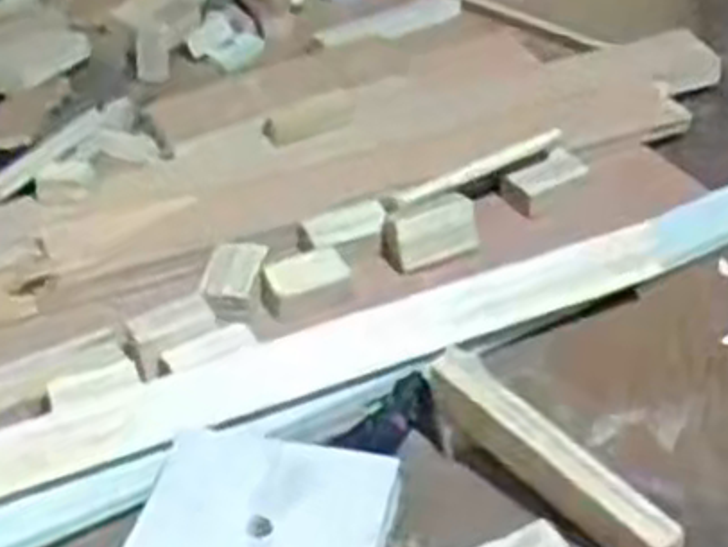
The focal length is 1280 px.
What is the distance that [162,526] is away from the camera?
0.532 meters

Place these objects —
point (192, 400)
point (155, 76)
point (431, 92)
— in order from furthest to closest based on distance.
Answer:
1. point (155, 76)
2. point (431, 92)
3. point (192, 400)

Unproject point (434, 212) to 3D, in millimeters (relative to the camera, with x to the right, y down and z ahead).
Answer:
(38, -32, 685)

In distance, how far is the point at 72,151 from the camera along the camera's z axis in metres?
0.742

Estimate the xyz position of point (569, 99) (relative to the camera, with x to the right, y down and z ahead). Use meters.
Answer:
(0.123, -0.104, 0.776)

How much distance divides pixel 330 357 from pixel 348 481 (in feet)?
0.259

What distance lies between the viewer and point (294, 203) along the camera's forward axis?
0.757 m

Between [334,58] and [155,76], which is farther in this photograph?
[155,76]

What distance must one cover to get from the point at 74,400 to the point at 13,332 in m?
0.103

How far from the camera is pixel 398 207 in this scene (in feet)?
2.261

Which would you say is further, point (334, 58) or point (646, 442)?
point (334, 58)

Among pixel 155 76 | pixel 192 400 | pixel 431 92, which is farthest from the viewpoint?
pixel 155 76

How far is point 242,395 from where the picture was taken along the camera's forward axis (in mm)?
595

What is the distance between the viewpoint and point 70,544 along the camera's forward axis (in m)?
0.565

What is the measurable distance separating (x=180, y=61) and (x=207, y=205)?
7.80 inches

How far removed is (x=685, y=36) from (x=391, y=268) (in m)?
0.282

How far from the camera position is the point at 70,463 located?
571mm

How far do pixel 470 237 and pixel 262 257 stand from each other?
111mm

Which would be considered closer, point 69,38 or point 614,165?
point 614,165

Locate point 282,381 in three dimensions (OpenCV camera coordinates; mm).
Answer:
(-38, 51, 601)

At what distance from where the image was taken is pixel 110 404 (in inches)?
22.96

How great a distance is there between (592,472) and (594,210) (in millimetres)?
223

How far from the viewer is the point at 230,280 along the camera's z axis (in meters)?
0.657
